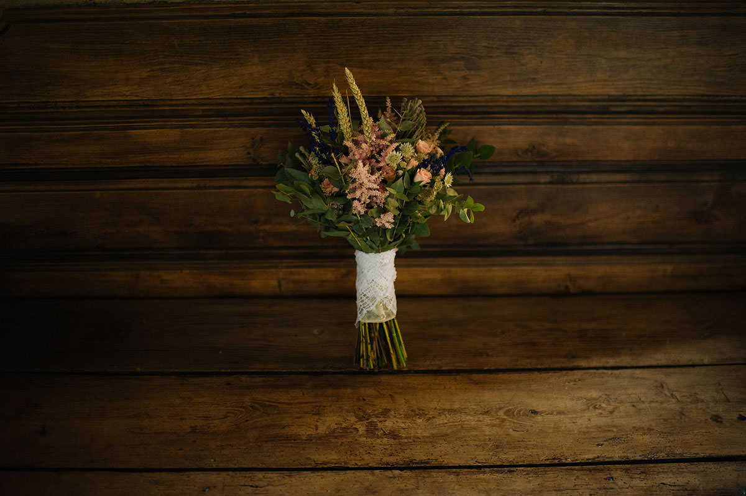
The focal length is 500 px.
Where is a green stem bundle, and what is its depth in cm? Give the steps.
Location: (380, 345)
Opposite edges: (358, 329), (406, 363)
Size in the image = √((406 - 358)² + (363 - 329)²) = 59 px
Physical size ≈ 8.9 cm
Distance = focal length · physical size / size in the image = 500 · 8.9 / 59 = 75.4 cm
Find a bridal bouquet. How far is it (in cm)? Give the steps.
Location: (375, 198)
Opposite edges: (346, 68), (382, 366)
Size in the image = √((382 - 346)² + (366 - 68)²) = 300 px
Physical size ≈ 39.7 cm
Distance = focal length · physical size / size in the image = 500 · 39.7 / 300 = 66.2 cm
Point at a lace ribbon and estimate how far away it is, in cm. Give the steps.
Location: (375, 286)
Opposite edges: (375, 321), (376, 253)
Size in the image = √((376 - 375)² + (321 - 253)²) = 68 px
Physical size ≈ 9.9 cm
Distance = focal length · physical size / size in the image = 500 · 9.9 / 68 = 72.8 cm
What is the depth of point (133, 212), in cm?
90.1
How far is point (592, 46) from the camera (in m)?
0.825
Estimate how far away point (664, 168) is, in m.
0.900
